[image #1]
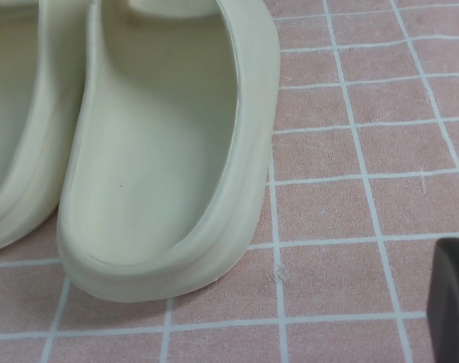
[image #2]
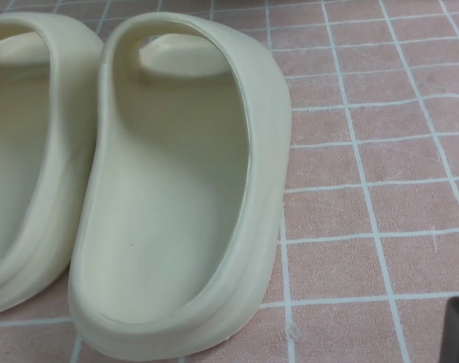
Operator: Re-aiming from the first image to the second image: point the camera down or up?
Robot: Up
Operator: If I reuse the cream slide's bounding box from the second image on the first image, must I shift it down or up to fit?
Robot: Up
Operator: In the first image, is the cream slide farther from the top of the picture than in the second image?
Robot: No
